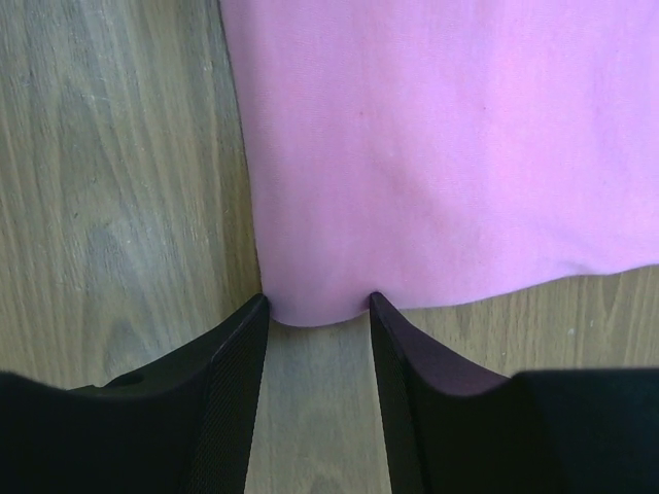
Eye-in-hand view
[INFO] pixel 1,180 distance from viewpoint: 0.125 metres
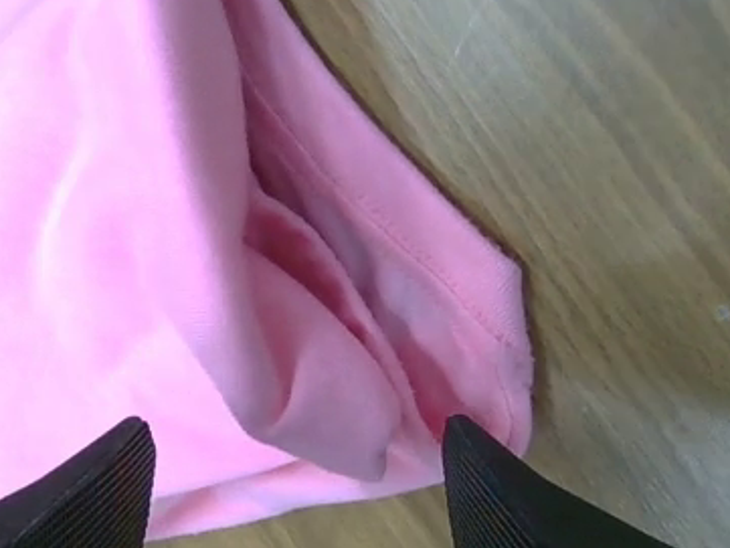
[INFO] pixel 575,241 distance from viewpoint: 0.154 metres
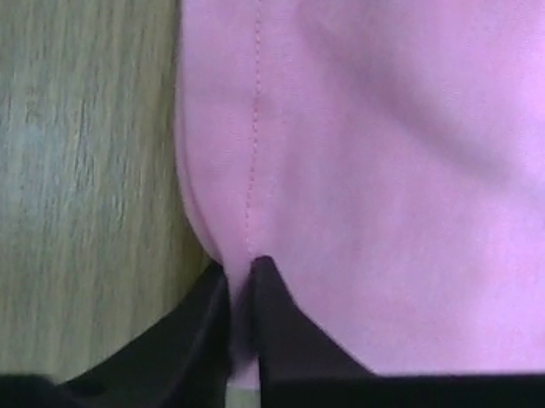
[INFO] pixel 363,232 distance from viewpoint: 0.144 metres
